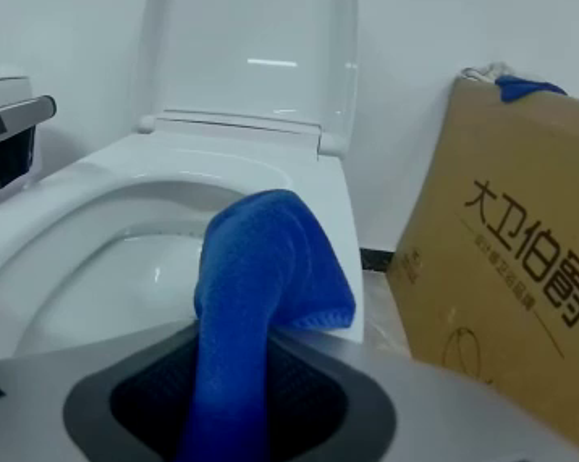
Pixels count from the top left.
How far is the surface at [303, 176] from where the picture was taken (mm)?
306 millimeters.
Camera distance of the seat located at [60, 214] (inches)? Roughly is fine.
7 inches.
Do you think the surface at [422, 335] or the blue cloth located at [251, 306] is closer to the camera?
The blue cloth located at [251, 306].
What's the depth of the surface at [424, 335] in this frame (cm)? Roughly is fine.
60 centimeters.
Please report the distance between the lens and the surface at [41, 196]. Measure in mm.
177 millimeters.
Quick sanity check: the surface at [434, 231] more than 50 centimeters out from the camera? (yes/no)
Yes.
